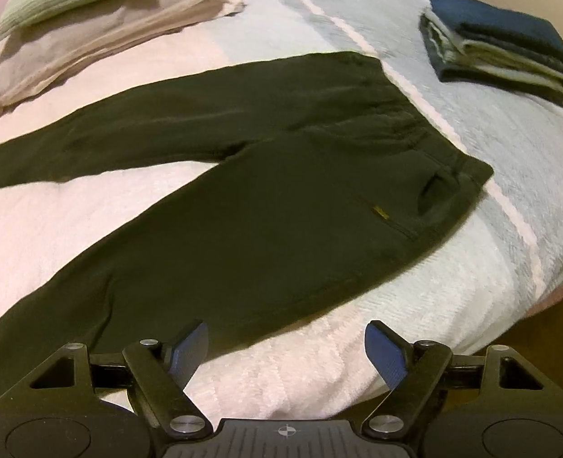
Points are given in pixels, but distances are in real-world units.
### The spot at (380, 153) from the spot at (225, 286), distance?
The straight-line distance between the spot at (380, 153) and the spot at (225, 286) is 264 millimeters.

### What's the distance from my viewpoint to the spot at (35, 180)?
As far as I can tell, the spot at (35, 180) is 476 millimeters from the camera.

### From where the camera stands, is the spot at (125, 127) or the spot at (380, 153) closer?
Of the spot at (125, 127) and the spot at (380, 153), the shallower in depth is the spot at (380, 153).

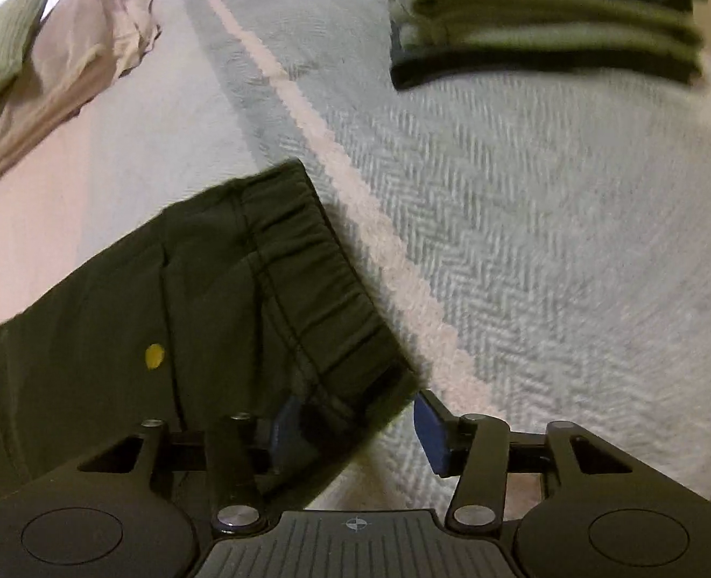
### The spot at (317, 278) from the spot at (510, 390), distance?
The straight-line distance between the spot at (317, 278) and the spot at (510, 390) is 113 millimeters.

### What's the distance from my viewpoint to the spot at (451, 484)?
As far as I can tell, the spot at (451, 484) is 166 millimeters from the camera.

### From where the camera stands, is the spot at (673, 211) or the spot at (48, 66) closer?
Of the spot at (673, 211) and the spot at (48, 66), the shallower in depth is the spot at (673, 211).

